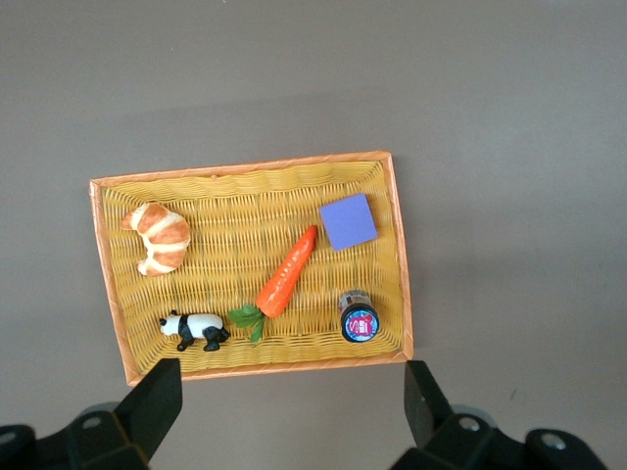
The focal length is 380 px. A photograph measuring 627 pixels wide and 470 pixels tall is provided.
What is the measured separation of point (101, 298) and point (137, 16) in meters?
0.409

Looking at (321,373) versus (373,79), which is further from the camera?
(321,373)

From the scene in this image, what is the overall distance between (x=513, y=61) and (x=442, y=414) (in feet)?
1.885

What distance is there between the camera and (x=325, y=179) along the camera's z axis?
526 mm

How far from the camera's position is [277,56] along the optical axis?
0.533 m

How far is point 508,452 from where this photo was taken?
10.0cm

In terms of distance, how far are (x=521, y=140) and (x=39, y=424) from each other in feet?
2.775

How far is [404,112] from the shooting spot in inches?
21.31

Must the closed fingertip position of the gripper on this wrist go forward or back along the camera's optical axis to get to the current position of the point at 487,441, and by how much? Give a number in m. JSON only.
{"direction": "back", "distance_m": 0.067}

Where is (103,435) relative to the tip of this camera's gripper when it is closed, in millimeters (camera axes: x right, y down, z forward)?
(-46, -11, -65)

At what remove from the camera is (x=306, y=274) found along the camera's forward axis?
55.5 centimetres

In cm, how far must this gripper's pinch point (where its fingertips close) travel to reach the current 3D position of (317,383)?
44.7

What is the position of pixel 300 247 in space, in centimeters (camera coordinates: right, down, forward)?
(-2.3, 1.1, 53.0)

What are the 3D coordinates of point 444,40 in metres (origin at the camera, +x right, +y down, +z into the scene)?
(0.180, -0.280, 0.532)

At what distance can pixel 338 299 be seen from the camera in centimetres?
56.0

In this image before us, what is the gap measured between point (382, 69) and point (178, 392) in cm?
51.2

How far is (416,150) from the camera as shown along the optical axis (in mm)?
547

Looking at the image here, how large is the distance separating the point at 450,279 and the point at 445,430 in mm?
491

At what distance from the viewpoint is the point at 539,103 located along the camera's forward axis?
1.774 feet

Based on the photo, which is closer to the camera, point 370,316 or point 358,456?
point 370,316

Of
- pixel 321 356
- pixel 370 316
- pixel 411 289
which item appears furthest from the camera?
pixel 411 289

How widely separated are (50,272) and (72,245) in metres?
0.054

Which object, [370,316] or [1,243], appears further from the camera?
[1,243]

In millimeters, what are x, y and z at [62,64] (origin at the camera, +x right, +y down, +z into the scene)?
(-359, -248, 532)

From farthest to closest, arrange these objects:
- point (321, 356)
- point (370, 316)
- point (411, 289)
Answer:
point (411, 289) > point (321, 356) > point (370, 316)

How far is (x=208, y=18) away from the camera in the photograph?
527 mm

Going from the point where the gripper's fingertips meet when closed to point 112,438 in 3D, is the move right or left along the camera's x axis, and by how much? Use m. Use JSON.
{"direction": "left", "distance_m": 0.043}
